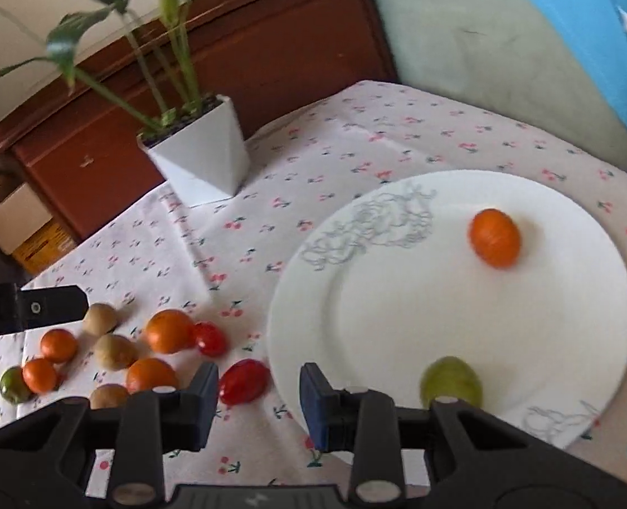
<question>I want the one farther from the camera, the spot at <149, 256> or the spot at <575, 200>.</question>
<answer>The spot at <149, 256>.</answer>
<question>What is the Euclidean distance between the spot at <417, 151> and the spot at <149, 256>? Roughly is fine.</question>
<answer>~258mm.</answer>
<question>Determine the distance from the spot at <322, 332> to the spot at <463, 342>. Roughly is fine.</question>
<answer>~78mm.</answer>
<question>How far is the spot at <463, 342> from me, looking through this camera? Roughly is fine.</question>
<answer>~199mm.</answer>
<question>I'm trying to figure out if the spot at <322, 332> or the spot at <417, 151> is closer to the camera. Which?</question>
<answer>The spot at <322, 332>.</answer>
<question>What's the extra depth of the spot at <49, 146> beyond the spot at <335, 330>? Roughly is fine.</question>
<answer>~135mm.</answer>
